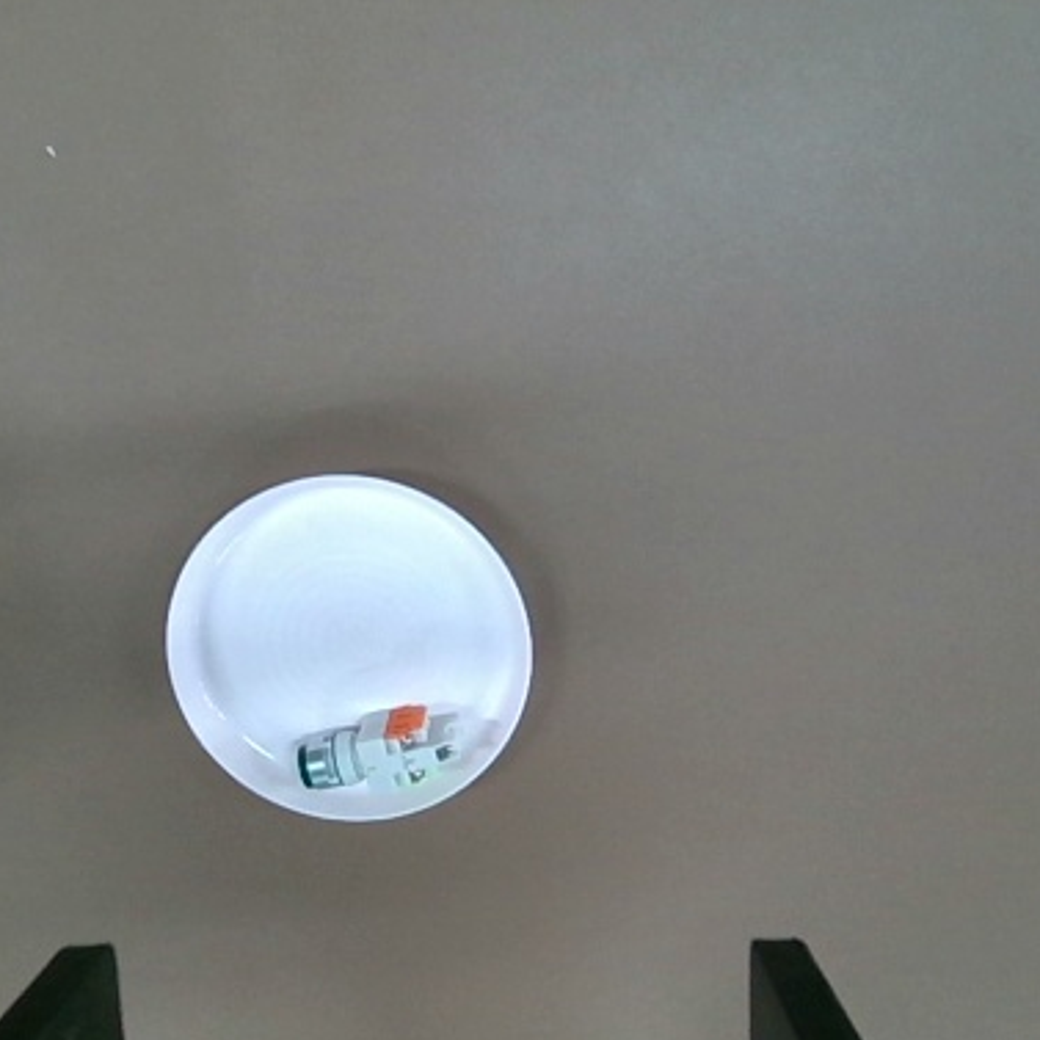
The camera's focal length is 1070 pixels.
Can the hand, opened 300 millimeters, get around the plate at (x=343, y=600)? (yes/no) Yes
